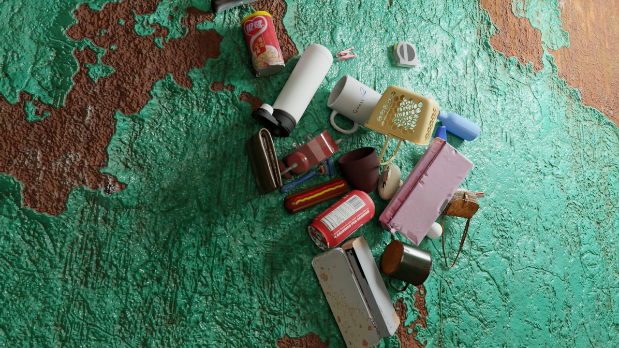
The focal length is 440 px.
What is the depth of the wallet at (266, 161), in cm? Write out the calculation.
Endpoints: (256, 133), (271, 191)
Actual span ~ 12.1 cm
Apparent span = sqrt((271 - 256)**2 + (191 - 133)**2) = 60 px
Distance from the camera = focal length * actual span / apparent span = 440 * 12.1 / 60 = 88.7 cm
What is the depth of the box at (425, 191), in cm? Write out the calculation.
Endpoints: (452, 146), (392, 233)
Actual span ~ 23.5 cm
Apparent span = sqrt((452 - 392)**2 + (233 - 146)**2) = 106 px
Distance from the camera = focal length * actual span / apparent span = 440 * 23.5 / 106 = 97.5 cm
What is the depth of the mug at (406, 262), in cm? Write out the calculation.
Endpoints: (400, 240), (400, 292)
Actual span ~ 11.4 cm
Apparent span = 292 - 240 = 52 px
Distance from the camera = focal length * actual span / apparent span = 440 * 11.4 / 52 = 96.5 cm
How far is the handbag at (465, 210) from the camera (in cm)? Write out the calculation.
Endpoints: (479, 192), (448, 268)
Actual span ~ 19.9 cm
Apparent span = sqrt((479 - 448)**2 + (268 - 192)**2) = 82 px
Distance from the camera = focal length * actual span / apparent span = 440 * 19.9 / 82 = 106.8 cm
